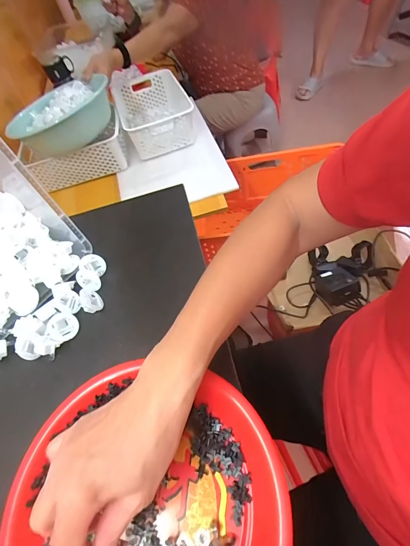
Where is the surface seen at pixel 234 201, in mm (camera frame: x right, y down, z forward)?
(137, -335, 1425)

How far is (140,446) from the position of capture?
20.1 centimetres

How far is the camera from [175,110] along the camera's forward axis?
1073 millimetres

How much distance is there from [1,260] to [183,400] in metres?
0.35

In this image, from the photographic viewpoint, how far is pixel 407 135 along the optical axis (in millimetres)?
194

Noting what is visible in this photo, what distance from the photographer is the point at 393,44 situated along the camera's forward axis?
6.907 feet

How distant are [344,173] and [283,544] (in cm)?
28.0

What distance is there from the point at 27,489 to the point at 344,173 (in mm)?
377

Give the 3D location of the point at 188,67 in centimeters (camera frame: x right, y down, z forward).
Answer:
(-6.4, -80.5, 119.2)

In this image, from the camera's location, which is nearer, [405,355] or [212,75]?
[405,355]

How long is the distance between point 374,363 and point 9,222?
48.9 centimetres

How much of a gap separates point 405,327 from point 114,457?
0.24 metres

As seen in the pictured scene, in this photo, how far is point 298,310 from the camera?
749mm

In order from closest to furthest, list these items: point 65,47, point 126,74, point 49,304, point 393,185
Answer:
point 393,185 < point 49,304 < point 126,74 < point 65,47

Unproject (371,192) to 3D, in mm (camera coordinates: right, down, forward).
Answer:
(118, -58, 217)

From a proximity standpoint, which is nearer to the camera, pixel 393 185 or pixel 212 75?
pixel 393 185

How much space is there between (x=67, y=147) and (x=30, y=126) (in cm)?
10.9

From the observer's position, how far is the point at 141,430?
20.5 centimetres

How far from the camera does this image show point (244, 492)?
252mm

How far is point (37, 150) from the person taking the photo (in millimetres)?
854

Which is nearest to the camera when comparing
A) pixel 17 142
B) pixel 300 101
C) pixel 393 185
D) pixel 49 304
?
pixel 393 185

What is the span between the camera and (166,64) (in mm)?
1216
